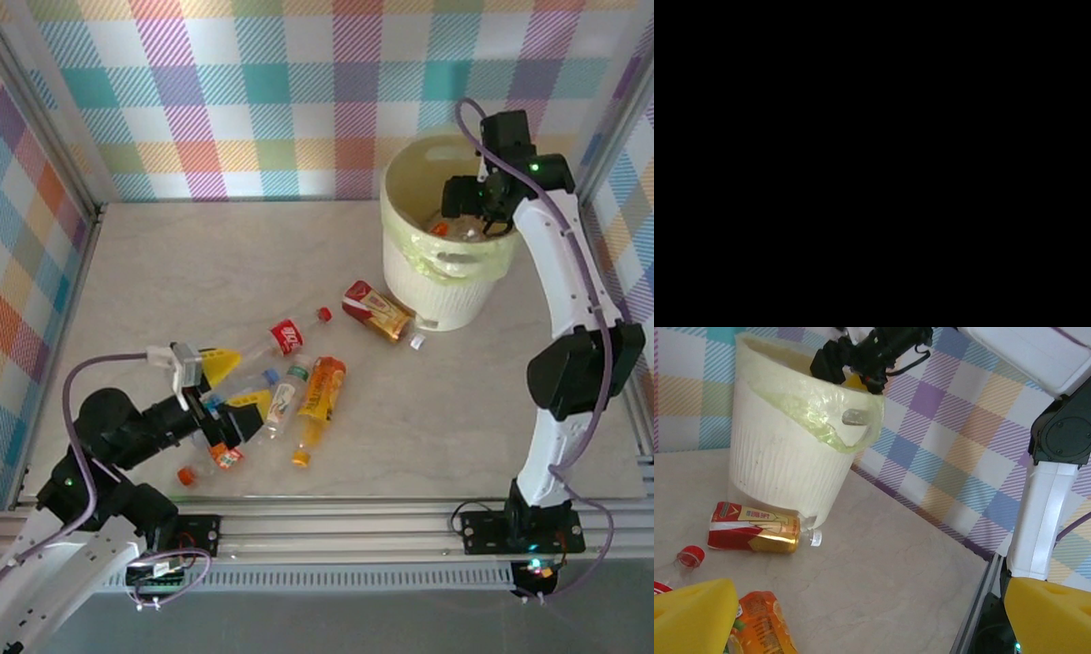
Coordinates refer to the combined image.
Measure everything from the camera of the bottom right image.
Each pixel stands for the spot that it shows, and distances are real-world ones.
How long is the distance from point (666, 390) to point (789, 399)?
0.38 meters

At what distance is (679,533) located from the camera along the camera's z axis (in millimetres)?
432

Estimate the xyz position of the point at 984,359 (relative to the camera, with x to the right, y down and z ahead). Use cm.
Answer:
(30.3, -34.8, 69.7)

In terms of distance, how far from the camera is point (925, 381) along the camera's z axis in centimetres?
79.0

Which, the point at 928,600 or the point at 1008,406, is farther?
the point at 1008,406

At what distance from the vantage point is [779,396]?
1.225ft

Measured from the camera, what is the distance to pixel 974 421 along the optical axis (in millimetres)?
743

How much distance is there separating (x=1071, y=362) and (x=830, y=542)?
18.83 inches

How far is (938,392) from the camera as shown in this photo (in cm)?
77.7

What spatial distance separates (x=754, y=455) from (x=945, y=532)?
0.63 m

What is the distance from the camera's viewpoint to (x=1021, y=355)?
348 millimetres

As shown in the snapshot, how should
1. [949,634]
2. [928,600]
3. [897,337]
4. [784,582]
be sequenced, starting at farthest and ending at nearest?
[928,600] > [949,634] > [784,582] > [897,337]

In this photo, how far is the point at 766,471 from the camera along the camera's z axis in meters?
0.44

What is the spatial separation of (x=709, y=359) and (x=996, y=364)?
2.273 ft

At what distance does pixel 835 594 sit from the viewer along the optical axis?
44.7 centimetres

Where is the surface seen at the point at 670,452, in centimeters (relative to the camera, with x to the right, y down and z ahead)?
(-45.5, -8.9, 60.8)

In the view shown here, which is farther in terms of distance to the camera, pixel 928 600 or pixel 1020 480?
pixel 1020 480
